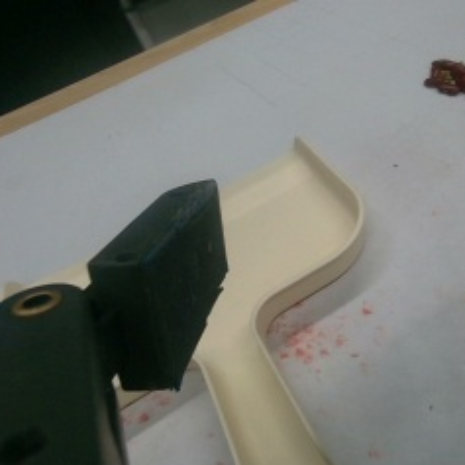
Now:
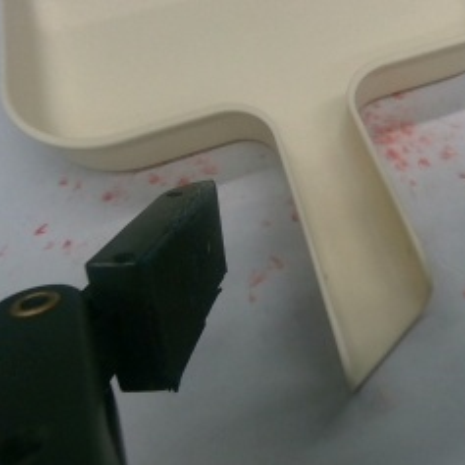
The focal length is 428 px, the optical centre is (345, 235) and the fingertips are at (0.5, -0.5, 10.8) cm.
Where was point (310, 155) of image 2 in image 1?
[236, 368]
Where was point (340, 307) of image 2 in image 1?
out of view
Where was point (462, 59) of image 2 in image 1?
[339, 266]
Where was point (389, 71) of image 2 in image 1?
[283, 294]
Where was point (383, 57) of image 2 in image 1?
[275, 286]
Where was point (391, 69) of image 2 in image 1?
[284, 292]
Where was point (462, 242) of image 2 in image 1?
[361, 411]
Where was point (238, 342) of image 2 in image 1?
out of view
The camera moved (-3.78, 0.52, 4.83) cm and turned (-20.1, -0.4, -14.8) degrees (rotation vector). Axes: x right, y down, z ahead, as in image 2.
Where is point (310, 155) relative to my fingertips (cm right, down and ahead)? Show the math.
Same point in image 1: (236, 368)
Lens distortion: small
Without the rotation = (236, 368) rotated by (20.1, 0.4, 14.8) degrees = (232, 185)
Parallax in x = 232 − 310 = -78 px
Pixels from centre = 232 − 345 = -113 px
Depth = (focal length × move right − pixels from centre × move ahead) / parallax = (428 × (-3.78) − (-113) × 4.83) / (-78) = (-1617.84 − (-545.79)) / (-78) = -1072.05 / (-78) = 13.7 cm
Right of the camera = (x − centre x) × depth / focal length = (310 − 345) × 13.7 / 428 = -1.1 cm
Down from the camera = (y − centre y) × depth / focal length = (155 − 235) × 13.7 / 428 = -2.6 cm
Offset = (right, down, depth) − fingertips = (-1.1, -2.6, 13.7) − (0.5, -0.5, 10.8) = (-1.6, -2.1, 2.9) cm
Between the fingers? no
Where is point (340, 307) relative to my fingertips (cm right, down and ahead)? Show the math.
Same point in image 1: out of view, so can't triangulate
Estimated depth ≈ 12.3 cm
Right of the camera = (x − centre x) × depth / focal length = (340 − 345) × 12.3 / 428 = -0.1 cm
Down from the camera = (y − centre y) × depth / focal length = (307 − 235) × 12.3 / 428 = 2.1 cm
Offset = (right, down, depth) − fingertips = (-0.1, 2.1, 12.3) − (0.5, -0.5, 10.8) = (-0.6, 2.6, 1.5) cm
Between the fingers? no
